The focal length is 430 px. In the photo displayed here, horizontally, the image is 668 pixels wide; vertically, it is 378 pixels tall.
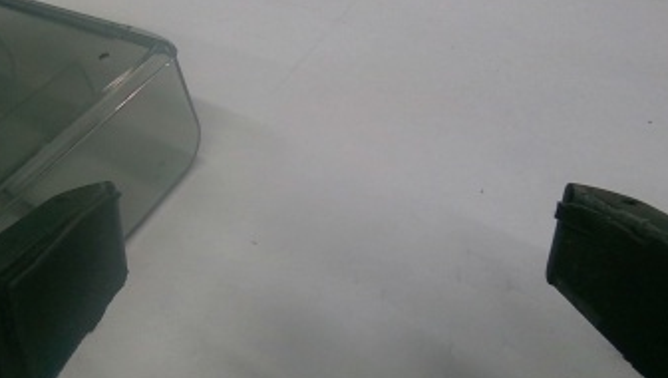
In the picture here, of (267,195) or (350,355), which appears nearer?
(350,355)

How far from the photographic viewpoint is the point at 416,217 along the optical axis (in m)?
0.148

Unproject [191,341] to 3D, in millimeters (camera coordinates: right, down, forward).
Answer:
(-41, 44, 123)

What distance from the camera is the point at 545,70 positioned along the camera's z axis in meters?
0.192

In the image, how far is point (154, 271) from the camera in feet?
0.451

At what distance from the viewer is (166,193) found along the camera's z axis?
15.7cm

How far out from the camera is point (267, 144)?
17.1cm

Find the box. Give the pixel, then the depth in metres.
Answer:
(8, 114), 0.187 metres

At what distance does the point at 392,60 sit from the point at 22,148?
166 mm

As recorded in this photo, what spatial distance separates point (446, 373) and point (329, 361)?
0.031 m

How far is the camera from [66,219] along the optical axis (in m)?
0.066

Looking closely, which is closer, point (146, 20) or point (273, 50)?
point (273, 50)

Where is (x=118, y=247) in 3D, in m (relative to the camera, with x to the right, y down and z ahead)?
(-0.040, 0.011, 0.078)

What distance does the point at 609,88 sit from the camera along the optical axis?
0.184 metres

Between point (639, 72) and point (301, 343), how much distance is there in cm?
17.8

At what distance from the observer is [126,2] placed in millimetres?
247

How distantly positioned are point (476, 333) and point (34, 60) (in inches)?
8.37

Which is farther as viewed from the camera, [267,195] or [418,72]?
[418,72]
